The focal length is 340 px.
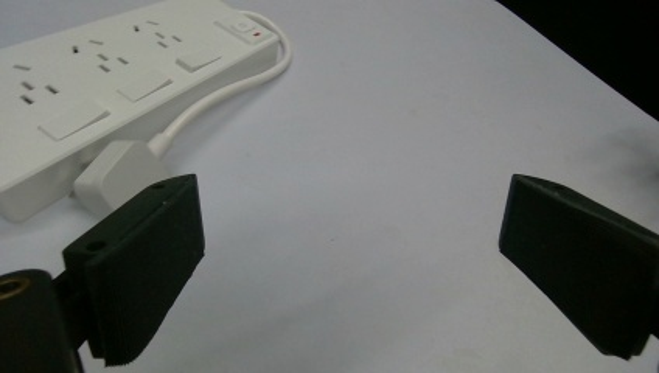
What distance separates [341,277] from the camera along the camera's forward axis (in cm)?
18.9

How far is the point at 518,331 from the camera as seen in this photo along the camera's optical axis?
0.200 meters

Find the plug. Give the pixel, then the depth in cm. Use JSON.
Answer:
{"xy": [117, 177], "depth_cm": 15.3}

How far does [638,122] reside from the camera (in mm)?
446

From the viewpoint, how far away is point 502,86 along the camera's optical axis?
1.279 ft

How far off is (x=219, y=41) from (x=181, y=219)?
0.208 meters

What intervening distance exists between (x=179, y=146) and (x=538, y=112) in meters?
0.373

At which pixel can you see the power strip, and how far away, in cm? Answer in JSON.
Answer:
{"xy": [101, 83], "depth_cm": 19.4}

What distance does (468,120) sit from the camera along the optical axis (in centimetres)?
32.3

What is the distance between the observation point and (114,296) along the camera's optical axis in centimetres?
6.1

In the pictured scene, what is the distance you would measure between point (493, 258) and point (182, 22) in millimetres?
282

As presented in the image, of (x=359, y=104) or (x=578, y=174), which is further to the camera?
(x=578, y=174)

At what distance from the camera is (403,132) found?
0.282 meters

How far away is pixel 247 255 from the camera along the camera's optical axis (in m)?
0.181

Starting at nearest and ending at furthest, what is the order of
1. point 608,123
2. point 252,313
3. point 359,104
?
point 252,313 < point 359,104 < point 608,123

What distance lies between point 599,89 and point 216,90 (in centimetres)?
53.0

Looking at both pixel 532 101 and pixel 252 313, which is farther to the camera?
pixel 532 101

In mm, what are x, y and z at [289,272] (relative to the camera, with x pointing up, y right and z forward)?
(-46, -22, 182)

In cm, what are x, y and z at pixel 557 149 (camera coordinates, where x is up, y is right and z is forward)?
(3.7, 23.0, 33.9)
